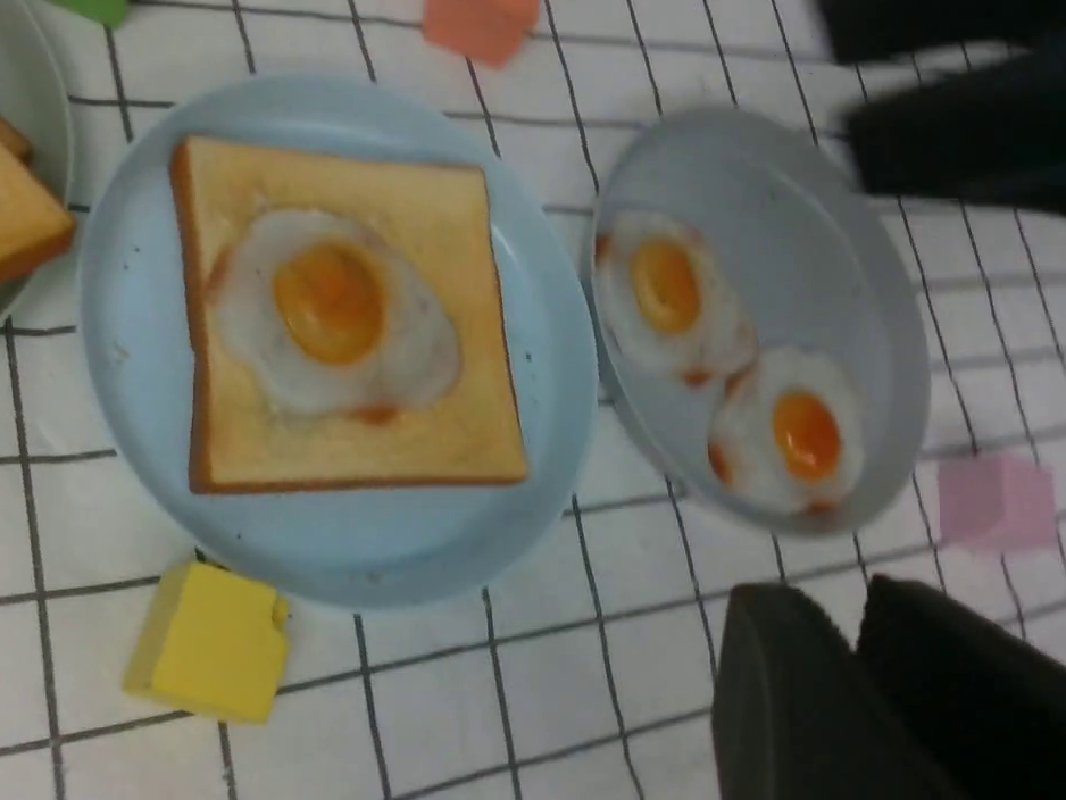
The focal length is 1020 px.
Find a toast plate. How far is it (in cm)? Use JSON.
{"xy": [352, 548], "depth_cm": 35.7}
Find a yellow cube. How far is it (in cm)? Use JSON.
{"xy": [206, 667], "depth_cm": 28.8}
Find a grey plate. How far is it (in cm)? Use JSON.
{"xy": [716, 167], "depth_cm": 50.2}
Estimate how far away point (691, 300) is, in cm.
46.0
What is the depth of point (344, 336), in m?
0.341
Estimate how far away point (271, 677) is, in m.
0.296
